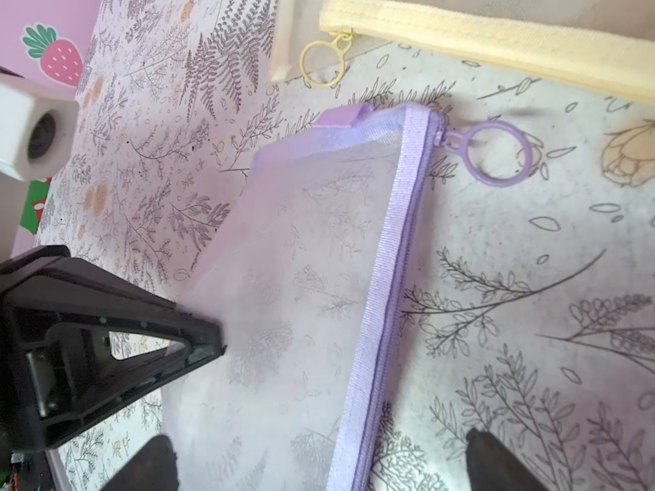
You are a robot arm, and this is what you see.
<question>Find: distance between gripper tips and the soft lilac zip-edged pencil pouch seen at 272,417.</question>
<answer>10.3 cm</answer>
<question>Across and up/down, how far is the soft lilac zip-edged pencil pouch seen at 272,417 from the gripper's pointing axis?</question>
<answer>left by 2.5 cm / down by 7.0 cm</answer>
